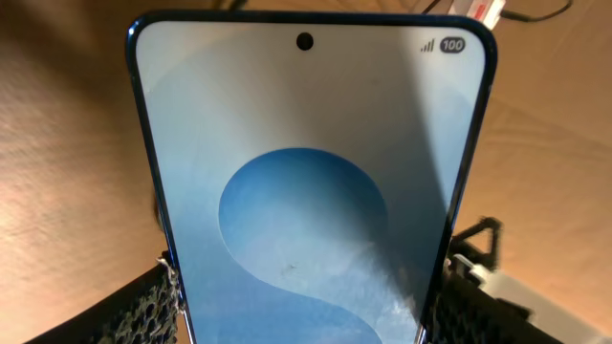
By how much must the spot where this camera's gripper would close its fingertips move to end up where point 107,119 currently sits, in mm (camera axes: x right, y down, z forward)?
(-79, -54, 27)

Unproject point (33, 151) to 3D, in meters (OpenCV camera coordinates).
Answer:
(-0.096, -0.007, 0.107)

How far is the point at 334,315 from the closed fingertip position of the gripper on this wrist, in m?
0.01

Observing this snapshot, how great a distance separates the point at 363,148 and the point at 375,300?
0.05 metres

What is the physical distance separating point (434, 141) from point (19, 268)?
162 millimetres

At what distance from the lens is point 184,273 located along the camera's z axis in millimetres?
92

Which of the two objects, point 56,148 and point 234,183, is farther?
point 56,148

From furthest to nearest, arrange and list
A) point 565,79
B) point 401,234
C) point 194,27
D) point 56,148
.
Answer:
point 565,79 → point 56,148 → point 401,234 → point 194,27

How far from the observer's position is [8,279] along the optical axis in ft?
0.41

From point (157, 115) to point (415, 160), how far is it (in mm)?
63

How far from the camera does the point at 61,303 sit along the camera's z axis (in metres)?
0.15

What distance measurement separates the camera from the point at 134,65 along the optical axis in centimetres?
6.9

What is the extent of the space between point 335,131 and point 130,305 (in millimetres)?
64

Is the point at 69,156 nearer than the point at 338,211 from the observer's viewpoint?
No

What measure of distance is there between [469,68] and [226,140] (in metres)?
0.06

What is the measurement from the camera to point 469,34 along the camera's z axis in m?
0.06

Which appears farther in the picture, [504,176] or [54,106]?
[504,176]

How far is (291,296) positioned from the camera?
3.70 inches

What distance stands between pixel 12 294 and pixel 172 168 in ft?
0.37

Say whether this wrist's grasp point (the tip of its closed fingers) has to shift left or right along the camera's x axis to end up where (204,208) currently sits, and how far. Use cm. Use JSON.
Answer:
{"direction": "left", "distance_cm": 2.7}

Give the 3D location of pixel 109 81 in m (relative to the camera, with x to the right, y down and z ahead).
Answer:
(-0.074, -0.034, 0.115)

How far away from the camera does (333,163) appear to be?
7.7 cm

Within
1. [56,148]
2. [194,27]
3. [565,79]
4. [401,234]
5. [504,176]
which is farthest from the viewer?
[504,176]

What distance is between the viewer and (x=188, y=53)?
2.64 inches

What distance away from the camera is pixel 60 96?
0.344 ft

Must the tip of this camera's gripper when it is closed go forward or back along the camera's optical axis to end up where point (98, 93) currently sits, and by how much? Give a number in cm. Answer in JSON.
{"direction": "forward", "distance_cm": 1.8}

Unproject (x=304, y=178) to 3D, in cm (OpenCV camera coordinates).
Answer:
(-0.1, 0.2, 7.9)
